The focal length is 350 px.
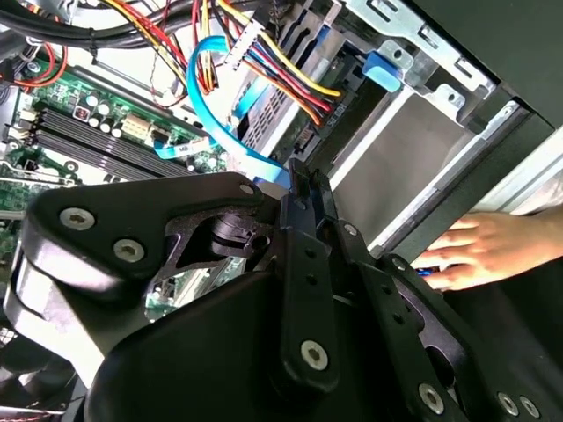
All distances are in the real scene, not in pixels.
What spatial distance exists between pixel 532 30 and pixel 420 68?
1.65 inches

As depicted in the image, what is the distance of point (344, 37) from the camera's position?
0.514 ft

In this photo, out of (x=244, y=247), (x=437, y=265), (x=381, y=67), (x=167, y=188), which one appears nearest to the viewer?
(x=167, y=188)

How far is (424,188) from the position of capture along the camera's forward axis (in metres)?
0.183

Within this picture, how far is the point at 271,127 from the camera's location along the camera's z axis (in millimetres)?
184

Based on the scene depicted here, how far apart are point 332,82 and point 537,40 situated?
0.081 meters

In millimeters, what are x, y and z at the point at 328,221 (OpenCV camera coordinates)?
(18, 5, 131)

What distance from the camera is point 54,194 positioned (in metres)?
0.072

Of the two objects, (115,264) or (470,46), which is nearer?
(115,264)

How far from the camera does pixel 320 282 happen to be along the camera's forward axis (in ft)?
0.279

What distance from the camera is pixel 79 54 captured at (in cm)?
26.4

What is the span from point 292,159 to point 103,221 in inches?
3.89

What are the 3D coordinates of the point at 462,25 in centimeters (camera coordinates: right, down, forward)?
(6.8, -6.9, 12.9)

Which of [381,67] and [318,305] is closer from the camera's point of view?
[318,305]

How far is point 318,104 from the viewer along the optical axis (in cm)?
15.7

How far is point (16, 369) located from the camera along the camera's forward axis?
0.980ft

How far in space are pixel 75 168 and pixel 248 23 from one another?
0.259 metres

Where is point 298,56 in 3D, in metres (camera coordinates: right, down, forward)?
(0.010, -0.086, 0.195)

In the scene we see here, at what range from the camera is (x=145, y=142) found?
11.92 inches

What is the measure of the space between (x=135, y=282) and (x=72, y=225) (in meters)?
0.017

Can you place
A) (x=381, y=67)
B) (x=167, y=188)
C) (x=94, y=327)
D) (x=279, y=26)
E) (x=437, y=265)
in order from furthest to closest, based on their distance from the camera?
(x=437, y=265), (x=279, y=26), (x=381, y=67), (x=167, y=188), (x=94, y=327)

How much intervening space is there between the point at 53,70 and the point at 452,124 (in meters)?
0.279

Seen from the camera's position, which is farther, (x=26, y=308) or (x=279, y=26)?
(x=279, y=26)
